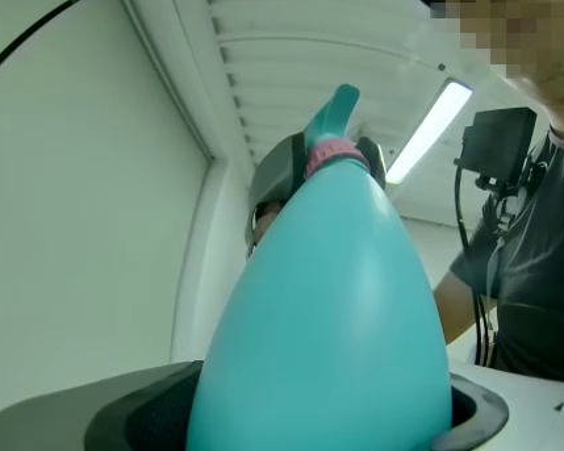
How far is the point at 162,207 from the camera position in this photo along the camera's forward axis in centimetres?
148.0

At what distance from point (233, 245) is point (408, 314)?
99.65 inches

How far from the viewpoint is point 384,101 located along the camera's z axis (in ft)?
5.05

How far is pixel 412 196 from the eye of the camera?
2.56 meters

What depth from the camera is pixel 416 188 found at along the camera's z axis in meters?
2.39

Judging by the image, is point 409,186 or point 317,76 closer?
point 317,76

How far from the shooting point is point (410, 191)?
2.47m

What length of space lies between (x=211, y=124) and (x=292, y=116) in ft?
2.56

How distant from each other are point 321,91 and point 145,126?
1.40 metres

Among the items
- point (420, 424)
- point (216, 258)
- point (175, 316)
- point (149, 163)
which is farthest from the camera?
point (216, 258)

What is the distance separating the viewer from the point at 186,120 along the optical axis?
5.291 feet

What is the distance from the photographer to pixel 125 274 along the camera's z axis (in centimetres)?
111.6

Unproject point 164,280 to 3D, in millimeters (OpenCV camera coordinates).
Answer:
(-984, 426, 1513)

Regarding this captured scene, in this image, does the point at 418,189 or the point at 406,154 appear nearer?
the point at 406,154

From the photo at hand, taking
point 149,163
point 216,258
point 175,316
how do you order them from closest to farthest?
1. point 149,163
2. point 175,316
3. point 216,258

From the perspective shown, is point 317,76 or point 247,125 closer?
point 317,76

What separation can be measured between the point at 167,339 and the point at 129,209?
3.736 ft

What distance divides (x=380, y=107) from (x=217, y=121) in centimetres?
145.4

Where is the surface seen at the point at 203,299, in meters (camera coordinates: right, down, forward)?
(-0.766, 0.678, 1.764)

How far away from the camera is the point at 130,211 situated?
1.17 meters

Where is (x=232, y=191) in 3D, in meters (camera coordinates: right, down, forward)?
(-0.582, -0.406, 2.347)

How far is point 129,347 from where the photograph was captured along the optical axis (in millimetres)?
1050

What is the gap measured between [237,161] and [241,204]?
584 mm
